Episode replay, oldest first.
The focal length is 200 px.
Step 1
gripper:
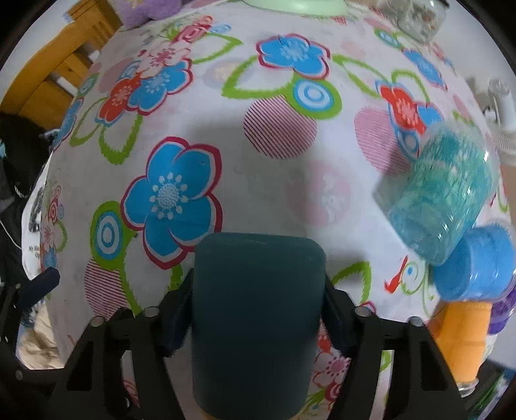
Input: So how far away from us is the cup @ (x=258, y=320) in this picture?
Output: ~7.8 centimeters
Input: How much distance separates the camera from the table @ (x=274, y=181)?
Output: ~13.0 centimeters
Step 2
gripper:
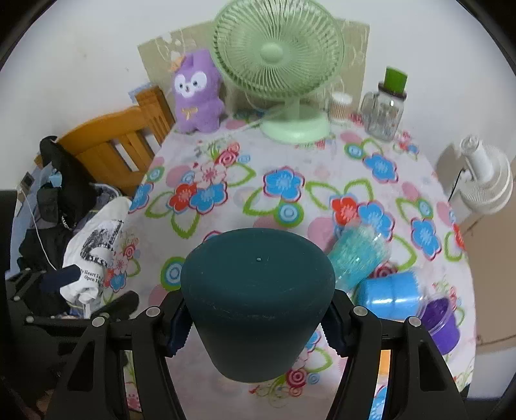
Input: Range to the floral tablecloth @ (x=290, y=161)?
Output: ~38.1 centimeters
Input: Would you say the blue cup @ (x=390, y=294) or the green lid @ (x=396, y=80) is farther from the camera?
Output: the green lid
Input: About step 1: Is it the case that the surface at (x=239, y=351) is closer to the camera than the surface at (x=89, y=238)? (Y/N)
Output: Y
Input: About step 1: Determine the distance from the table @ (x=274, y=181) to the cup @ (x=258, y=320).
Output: ~8.7 centimeters
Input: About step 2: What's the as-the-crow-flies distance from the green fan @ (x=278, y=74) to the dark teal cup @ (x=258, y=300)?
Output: ~32.0 centimeters
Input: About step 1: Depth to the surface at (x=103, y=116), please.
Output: ~14.8 centimeters
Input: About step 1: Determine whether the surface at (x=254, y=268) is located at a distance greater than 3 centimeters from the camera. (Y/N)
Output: Y
